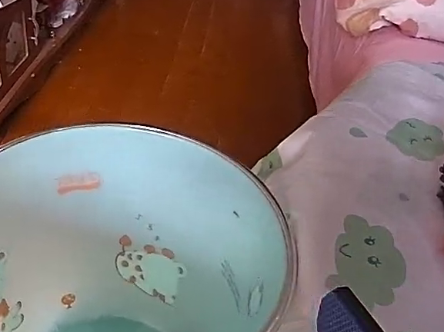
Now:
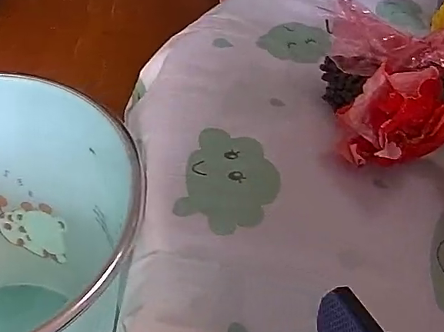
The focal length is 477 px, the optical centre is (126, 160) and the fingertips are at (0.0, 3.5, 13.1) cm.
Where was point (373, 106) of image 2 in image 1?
out of view
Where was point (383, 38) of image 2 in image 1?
out of view
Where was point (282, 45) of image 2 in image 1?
[406, 141]
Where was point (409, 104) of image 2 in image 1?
out of view
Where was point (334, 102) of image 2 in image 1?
out of view
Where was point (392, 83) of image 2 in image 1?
out of view
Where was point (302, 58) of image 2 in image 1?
[422, 155]
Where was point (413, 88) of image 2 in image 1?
out of view
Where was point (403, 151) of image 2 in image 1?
out of view
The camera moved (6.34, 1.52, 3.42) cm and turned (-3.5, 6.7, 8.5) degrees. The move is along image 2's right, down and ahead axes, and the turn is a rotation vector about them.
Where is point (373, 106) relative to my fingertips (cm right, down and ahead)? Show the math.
Match in image 1: out of view, so can't triangulate
Depth ≈ 20.4 cm
Right of the camera ≈ 11.8 cm
Down from the camera ≈ -2.6 cm
From the fingertips = (right, down, depth) − fingertips = (11.8, -2.6, 20.4) − (0.0, 3.5, 13.1) = (11.8, -6.1, 7.3) cm
Between the fingers? no
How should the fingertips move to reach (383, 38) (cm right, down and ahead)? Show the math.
Match in image 1: out of view, so can't triangulate
Depth ≈ 23.6 cm
Right of the camera ≈ 14.6 cm
Down from the camera ≈ -6.9 cm
From the fingertips = (right, down, depth) − fingertips = (14.6, -6.9, 23.6) − (0.0, 3.5, 13.1) = (14.6, -10.4, 10.5) cm
Between the fingers? no
